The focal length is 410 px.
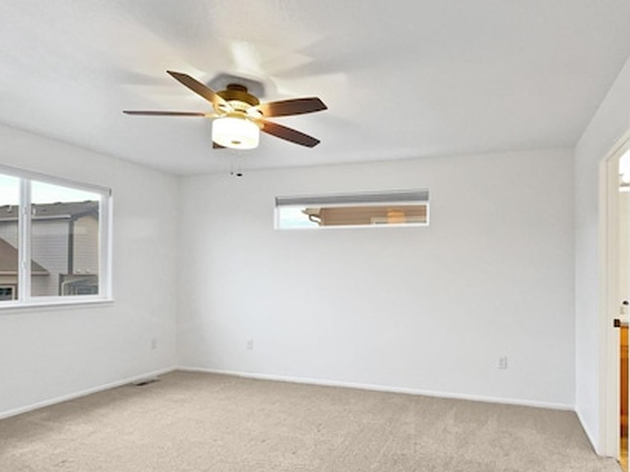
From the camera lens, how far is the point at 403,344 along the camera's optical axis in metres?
4.11

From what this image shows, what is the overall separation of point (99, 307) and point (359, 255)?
2.77m

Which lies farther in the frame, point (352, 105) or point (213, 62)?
point (352, 105)

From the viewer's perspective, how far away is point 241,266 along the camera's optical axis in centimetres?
506

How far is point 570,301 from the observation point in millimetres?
3492

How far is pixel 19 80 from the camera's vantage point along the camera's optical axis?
116 inches

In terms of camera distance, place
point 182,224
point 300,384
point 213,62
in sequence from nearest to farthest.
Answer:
point 213,62
point 300,384
point 182,224

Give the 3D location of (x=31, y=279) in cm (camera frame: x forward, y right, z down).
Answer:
(403, -252, 43)

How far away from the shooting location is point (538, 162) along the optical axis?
12.3 ft

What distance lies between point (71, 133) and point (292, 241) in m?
2.25

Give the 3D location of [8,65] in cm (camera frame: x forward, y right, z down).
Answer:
(274, -175, -97)

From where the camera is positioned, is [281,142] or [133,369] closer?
[281,142]

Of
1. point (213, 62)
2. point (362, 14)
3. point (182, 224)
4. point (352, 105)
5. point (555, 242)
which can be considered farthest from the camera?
point (182, 224)

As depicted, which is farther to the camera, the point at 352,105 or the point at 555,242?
the point at 555,242

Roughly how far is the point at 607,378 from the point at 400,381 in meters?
2.03

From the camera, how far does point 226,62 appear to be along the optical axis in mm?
2460

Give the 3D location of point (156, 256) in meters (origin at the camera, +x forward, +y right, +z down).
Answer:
(5.21, -1.86, 0.29)

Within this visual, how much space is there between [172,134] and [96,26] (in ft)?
5.32

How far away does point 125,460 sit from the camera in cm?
274

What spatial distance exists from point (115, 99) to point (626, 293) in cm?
431

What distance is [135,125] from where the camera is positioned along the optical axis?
3.67m

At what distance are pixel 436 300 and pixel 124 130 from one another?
3.25 metres

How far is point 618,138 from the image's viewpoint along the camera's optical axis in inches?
87.7
